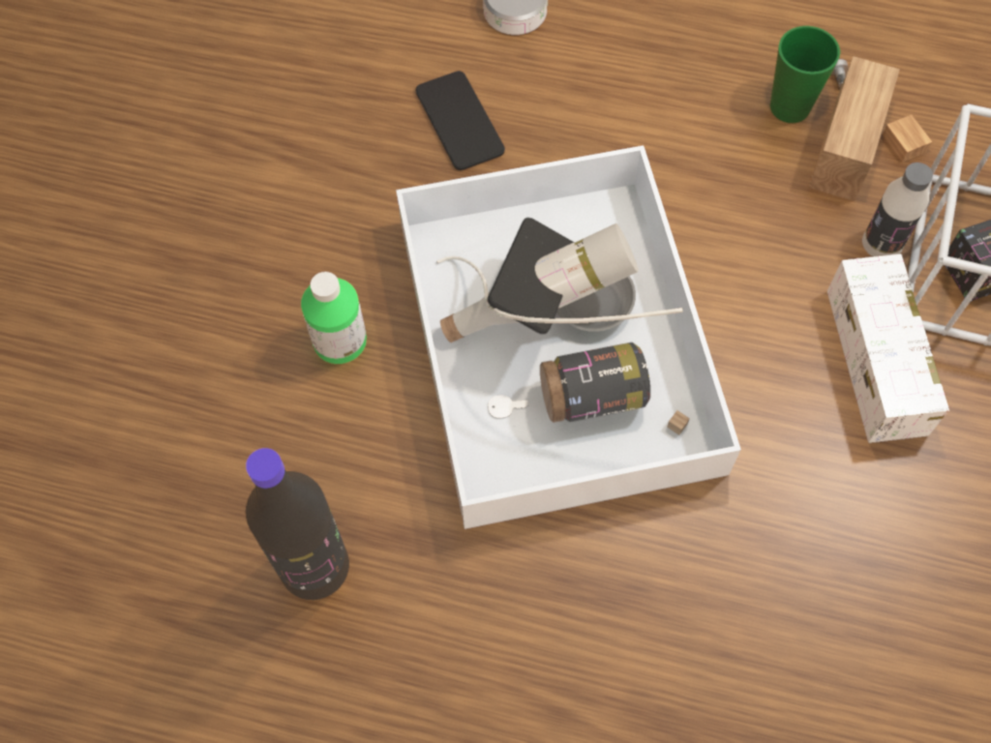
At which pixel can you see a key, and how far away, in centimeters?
[504, 406], 138.1 centimeters

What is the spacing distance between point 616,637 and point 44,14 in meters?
1.126

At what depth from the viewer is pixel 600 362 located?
132.6 centimetres

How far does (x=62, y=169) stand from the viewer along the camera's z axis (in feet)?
5.036

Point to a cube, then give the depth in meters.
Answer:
[677,422], 1.356 meters

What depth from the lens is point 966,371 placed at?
140.2cm

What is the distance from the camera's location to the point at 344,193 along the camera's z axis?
59.66 inches

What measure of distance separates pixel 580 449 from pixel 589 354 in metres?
0.109

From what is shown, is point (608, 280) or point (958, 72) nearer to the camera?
point (608, 280)

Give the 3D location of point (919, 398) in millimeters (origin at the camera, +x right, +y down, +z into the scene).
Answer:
(458, 29, 1309)

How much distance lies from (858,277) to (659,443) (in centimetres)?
29.5

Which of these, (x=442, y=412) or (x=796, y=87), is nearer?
(x=442, y=412)

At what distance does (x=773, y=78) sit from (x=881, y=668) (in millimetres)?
729

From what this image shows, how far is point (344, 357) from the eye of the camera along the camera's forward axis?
1401 mm

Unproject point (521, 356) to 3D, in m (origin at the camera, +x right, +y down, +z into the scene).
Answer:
(0.030, -0.017, 1.412)

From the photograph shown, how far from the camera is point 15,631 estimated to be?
1281 mm

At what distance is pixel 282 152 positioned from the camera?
1.543 m

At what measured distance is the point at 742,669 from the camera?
125.7 cm

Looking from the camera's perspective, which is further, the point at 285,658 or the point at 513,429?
the point at 513,429
